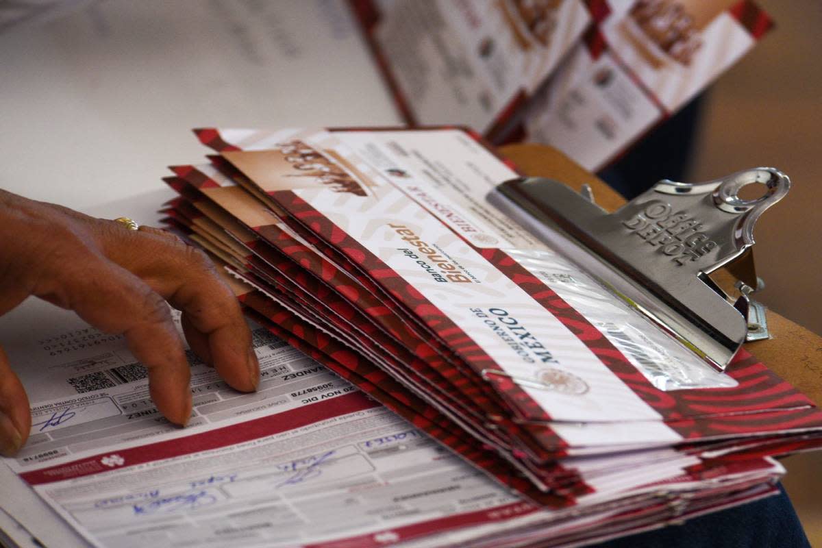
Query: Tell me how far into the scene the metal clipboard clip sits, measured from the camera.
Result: 22 inches
